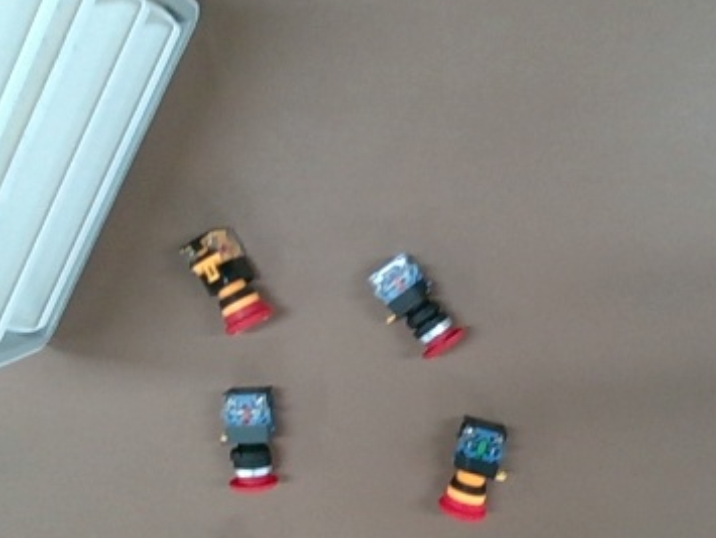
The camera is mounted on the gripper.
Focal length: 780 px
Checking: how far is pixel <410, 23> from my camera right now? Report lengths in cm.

Depth: 58.5 centimetres.

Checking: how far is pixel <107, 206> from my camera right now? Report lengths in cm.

Depth: 61.2 centimetres.

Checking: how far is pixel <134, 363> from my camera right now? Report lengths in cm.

Depth: 62.3 centimetres.

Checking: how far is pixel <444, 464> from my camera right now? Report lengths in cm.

Depth: 61.3 centimetres.

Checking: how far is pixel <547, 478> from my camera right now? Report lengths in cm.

Depth: 60.7 centimetres.

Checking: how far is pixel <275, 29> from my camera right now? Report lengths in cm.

Depth: 59.3 centimetres.

